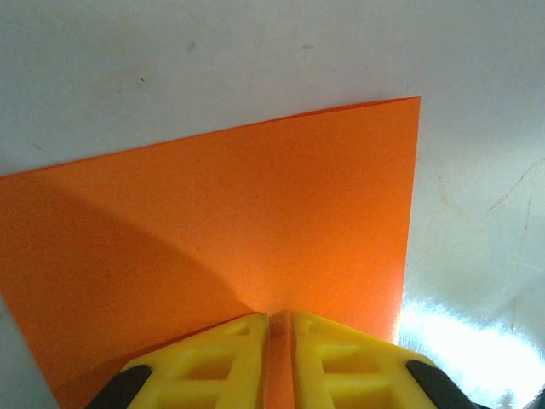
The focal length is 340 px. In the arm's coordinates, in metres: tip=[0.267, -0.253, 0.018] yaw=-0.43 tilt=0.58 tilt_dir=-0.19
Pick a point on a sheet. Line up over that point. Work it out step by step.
Sheet: at (256, 205)
Spot straight below the gripper: (277, 327)
Offset right in the image ≈ -0.006 m
Offset up in the image ≈ 0.037 m
Image right, in the arm's axes = (cos(yaw), sin(yaw)) = (cos(-0.43), sin(-0.43)) = (0.909, -0.417)
Image up, in the arm's axes = (-sin(yaw), cos(yaw)) = (0.417, 0.909)
Move = offset right · image right + offset up · image up = -0.006 · (0.909, -0.417) + 0.037 · (0.417, 0.909) = (0.010, 0.036) m
Target = tip + move = (0.267, -0.253) + (0.010, 0.036) = (0.277, -0.217) m
Length of the move = √(0.010² + 0.036²) = 0.037 m
Lined up to begin with (within 0.02 m)? 0.037 ≥ 0.02, so no
